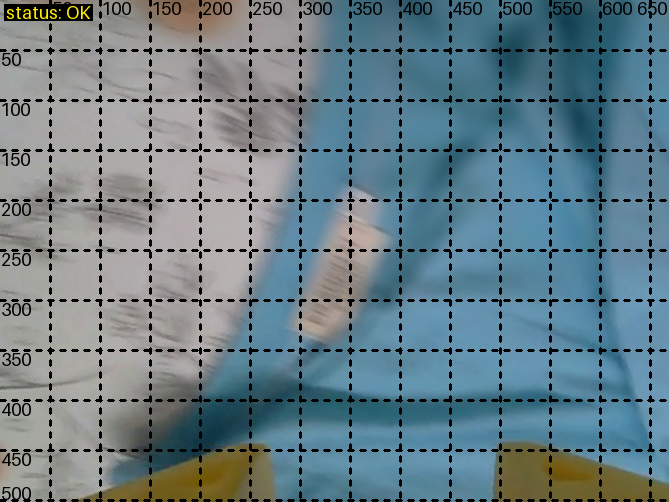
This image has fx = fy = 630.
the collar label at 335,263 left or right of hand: left
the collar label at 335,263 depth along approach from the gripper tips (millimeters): 104
